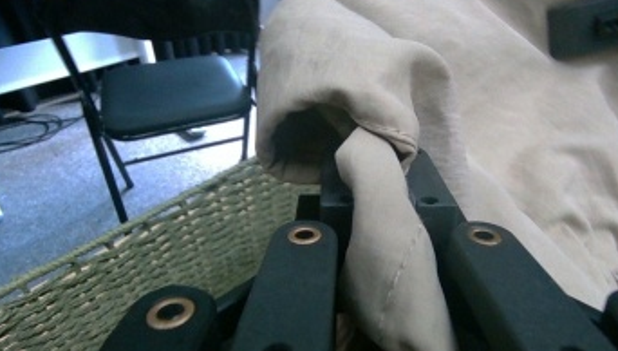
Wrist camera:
### Would you say the basket at (168,243) sits under 6 in away from the camera?
A: No
B: Yes
A

### Would you say the cloth at (514,125) sits under 10 in away from the camera?
A: No
B: Yes
B

### Would you say the point at (524,174) sits under 3 in away from the camera?
A: Yes
B: No
B

### Would you say the point at (356,172) sits under 5 in away from the camera?
A: No
B: Yes
B

